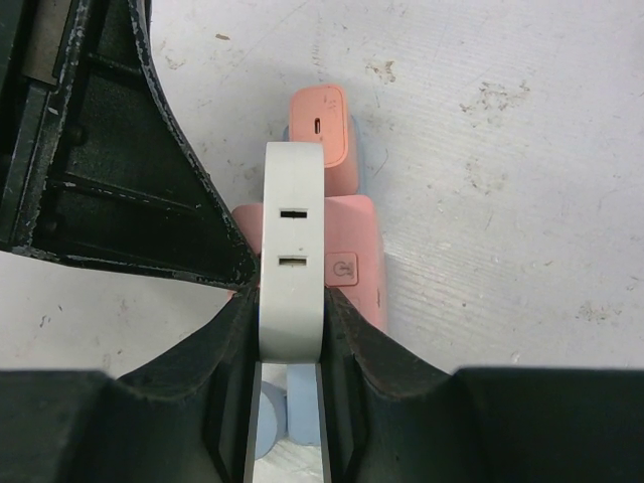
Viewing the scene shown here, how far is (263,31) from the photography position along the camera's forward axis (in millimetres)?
307

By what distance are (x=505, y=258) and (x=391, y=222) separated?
6.3cm

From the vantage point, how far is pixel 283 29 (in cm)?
30.3

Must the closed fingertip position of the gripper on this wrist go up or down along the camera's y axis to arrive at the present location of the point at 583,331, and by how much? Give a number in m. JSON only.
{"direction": "down", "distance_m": 0.026}

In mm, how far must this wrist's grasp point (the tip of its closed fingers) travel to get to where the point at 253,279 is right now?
19

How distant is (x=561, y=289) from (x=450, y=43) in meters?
0.158

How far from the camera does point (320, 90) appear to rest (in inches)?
8.08

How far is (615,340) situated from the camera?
0.216 meters

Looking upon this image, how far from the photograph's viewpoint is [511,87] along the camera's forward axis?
257 mm

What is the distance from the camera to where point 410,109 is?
268 millimetres

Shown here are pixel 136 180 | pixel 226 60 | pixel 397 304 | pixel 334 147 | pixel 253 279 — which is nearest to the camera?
pixel 136 180

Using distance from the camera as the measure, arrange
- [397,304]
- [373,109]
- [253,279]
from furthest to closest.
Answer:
[373,109] > [397,304] > [253,279]

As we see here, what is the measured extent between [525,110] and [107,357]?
11.66 inches

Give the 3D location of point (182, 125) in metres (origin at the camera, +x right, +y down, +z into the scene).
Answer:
(-0.099, -0.082, 0.304)

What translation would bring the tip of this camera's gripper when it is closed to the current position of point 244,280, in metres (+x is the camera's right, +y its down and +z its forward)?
(-0.017, -0.004, 0.012)

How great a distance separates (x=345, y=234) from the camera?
16.6 centimetres

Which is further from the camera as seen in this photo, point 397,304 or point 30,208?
point 397,304

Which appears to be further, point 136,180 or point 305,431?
point 305,431

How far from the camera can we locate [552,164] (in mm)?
242

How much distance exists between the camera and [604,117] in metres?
0.241

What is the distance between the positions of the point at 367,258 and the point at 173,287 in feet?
0.526

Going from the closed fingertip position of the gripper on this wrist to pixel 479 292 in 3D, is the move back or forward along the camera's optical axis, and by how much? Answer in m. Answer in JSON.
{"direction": "forward", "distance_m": 0.086}

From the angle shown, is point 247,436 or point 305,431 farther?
point 305,431

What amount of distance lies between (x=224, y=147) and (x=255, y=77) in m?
0.054

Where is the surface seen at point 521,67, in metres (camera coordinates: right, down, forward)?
(0.115, -0.101, 0.258)

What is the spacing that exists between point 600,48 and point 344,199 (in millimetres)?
190

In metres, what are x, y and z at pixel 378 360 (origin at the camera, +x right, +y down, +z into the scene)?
(0.011, 0.023, 0.083)
